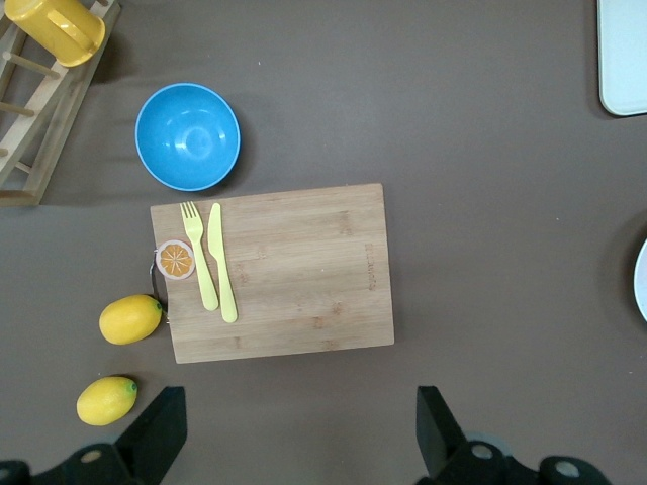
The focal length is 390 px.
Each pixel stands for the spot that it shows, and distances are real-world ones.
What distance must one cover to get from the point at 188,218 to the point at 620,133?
2.038ft

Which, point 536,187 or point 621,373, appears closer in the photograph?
point 536,187

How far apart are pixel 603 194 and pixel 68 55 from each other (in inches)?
28.67

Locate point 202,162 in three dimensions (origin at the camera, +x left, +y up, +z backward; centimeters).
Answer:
(17.3, 11.8, -54.6)

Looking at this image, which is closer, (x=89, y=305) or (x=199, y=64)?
(x=199, y=64)

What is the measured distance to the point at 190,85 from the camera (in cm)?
49.6

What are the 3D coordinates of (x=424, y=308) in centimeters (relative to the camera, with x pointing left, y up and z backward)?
(-14.6, -9.2, -58.5)

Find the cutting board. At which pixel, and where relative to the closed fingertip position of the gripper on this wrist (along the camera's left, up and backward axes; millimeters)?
(272,271), offset (68, 27, -403)

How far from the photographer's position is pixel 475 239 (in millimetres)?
571

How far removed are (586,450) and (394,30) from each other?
0.701 meters

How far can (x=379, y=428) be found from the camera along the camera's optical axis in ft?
2.012

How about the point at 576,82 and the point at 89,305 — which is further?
the point at 89,305

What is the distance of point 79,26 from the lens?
447 millimetres

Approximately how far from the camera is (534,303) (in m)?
0.583

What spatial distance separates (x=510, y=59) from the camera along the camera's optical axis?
53.5 cm

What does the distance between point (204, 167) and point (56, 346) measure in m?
0.365

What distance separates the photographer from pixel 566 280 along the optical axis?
578 mm

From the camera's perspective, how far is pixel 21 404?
61.2 centimetres
